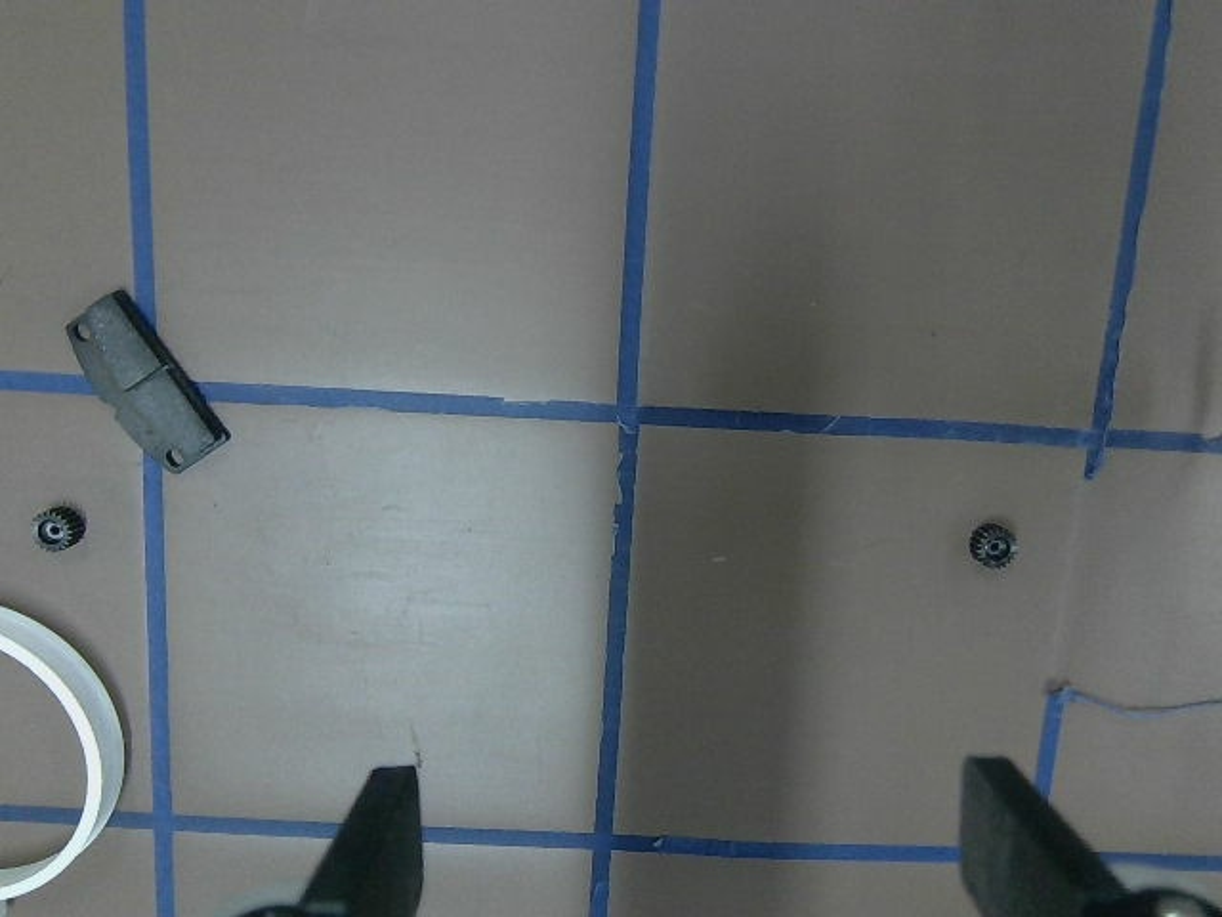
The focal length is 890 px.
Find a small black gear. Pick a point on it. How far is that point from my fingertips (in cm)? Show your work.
Where the fingertips would meet: at (684, 779), depth: about 16.0 cm
Small black gear: at (58, 526), depth: about 40.0 cm
Forward = object depth - fingertip depth = 40.0 - 16.0 = 24.0 cm
Right of the fingertips: about -26.5 cm
Down from the fingertips: about -2.8 cm
Total distance = sqrt(forward^2 + right^2 + down^2) = sqrt(24.0^2 + (-26.5)^2 + (-2.8)^2) = 35.9 cm
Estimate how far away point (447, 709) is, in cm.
41.9
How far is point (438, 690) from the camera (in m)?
0.417
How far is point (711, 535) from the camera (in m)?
0.407
